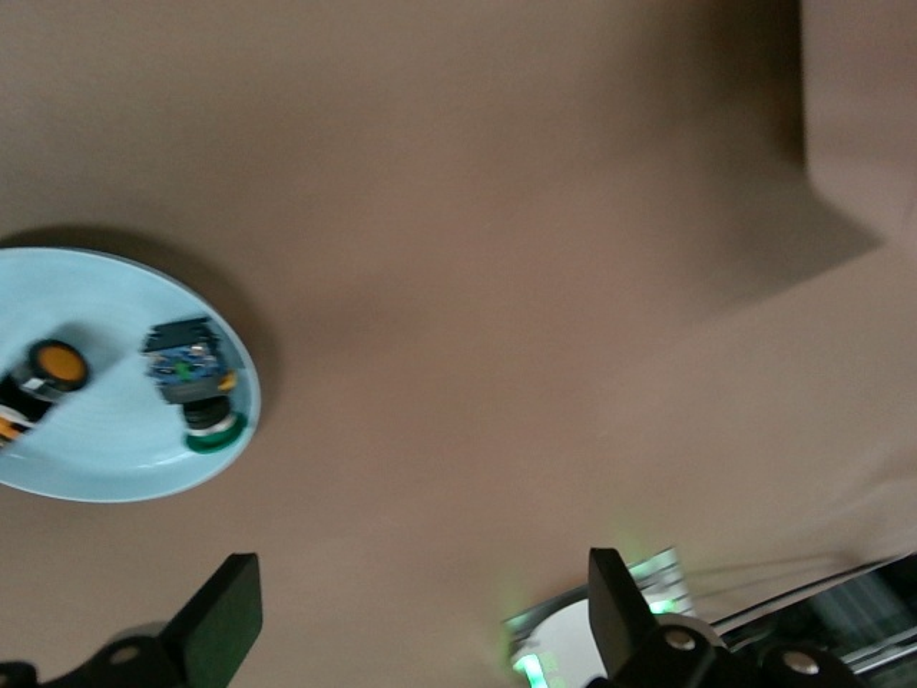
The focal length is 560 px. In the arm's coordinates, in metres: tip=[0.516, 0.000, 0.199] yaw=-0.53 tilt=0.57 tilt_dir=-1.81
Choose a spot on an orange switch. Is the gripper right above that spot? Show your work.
Orange switch: at (43, 376)
Spot straight below the gripper: (379, 254)
Gap right in the picture ≈ -0.185 m
Gap up in the picture ≈ -0.033 m
Picture right, in the arm's axes = (cos(yaw), sin(yaw)) = (cos(-0.53), sin(-0.53)) = (0.863, -0.506)
Picture up, in the arm's axes = (-sin(yaw), cos(yaw)) = (0.506, 0.863)
Move = gap right × picture right + gap up × picture up = -0.185 × (0.863, -0.506) + (-0.033) × (0.506, 0.863) = (-0.176, 0.065) m
Goal = tip + move = (0.516, 0.000) + (-0.176, 0.065) = (0.340, 0.065) m
Length of the move = √((-0.176)² + 0.065²) = 0.188 m
Lined up (within 0.02 m)? 0.188 ≥ 0.02, so no
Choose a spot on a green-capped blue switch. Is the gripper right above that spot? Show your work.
Green-capped blue switch: at (194, 379)
Spot straight below the gripper: (379, 254)
Gap right in the picture ≈ -0.113 m
Gap up in the picture ≈ -0.050 m
Picture right, in the arm's axes = (cos(yaw), sin(yaw)) = (cos(-0.53), sin(-0.53)) = (0.863, -0.506)
Picture up, in the arm's axes = (-sin(yaw), cos(yaw)) = (0.506, 0.863)
Move = gap right × picture right + gap up × picture up = -0.113 × (0.863, -0.506) + (-0.050) × (0.506, 0.863) = (-0.123, 0.014) m
Goal = tip + move = (0.516, 0.000) + (-0.123, 0.014) = (0.393, 0.014) m
Length of the move = √((-0.123)² + 0.014²) = 0.124 m
Lined up (within 0.02 m)? 0.124 ≥ 0.02, so no
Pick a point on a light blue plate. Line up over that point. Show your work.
Light blue plate: at (108, 437)
Spot straight below the gripper: (379, 254)
Gap right in the picture ≈ -0.191 m
Gap up in the picture ≈ -0.109 m
Picture right, in the arm's axes = (cos(yaw), sin(yaw)) = (cos(-0.53), sin(-0.53)) = (0.863, -0.506)
Picture up, in the arm's axes = (-sin(yaw), cos(yaw)) = (0.506, 0.863)
Move = gap right × picture right + gap up × picture up = -0.191 × (0.863, -0.506) + (-0.109) × (0.506, 0.863) = (-0.220, 0.003) m
Goal = tip + move = (0.516, 0.000) + (-0.220, 0.003) = (0.296, 0.003) m
Length of the move = √((-0.220)² + 0.003²) = 0.220 m
Already lined up (within 0.02 m)? 0.220 ≥ 0.02, so no
